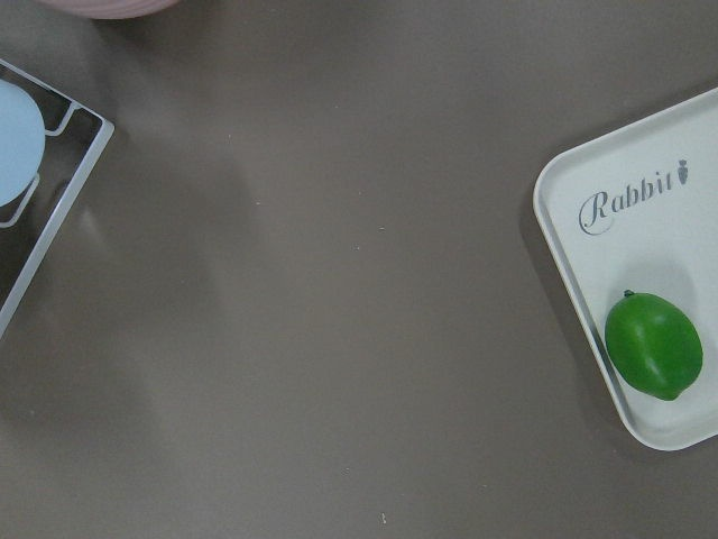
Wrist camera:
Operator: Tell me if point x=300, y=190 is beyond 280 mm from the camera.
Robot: yes
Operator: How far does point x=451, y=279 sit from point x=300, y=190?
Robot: around 126 mm
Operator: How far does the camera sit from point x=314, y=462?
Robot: around 375 mm
